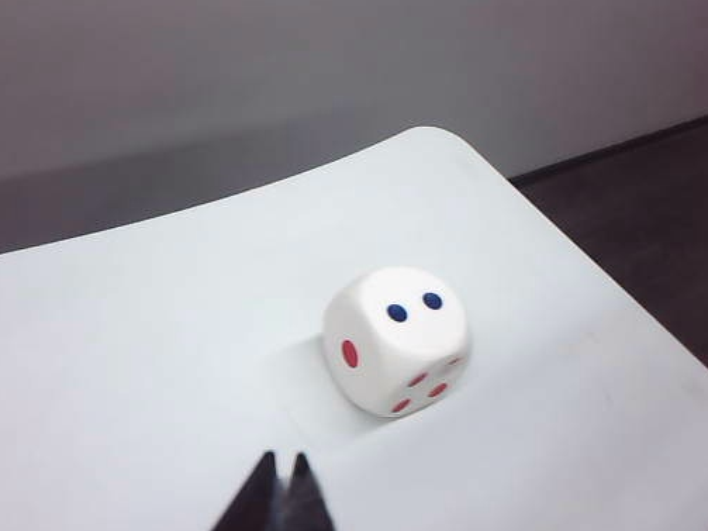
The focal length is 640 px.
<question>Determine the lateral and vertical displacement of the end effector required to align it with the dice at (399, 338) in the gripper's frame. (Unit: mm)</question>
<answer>43 mm to the right / 193 mm down</answer>
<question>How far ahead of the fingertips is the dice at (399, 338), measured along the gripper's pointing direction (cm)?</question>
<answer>About 26.8 cm</answer>
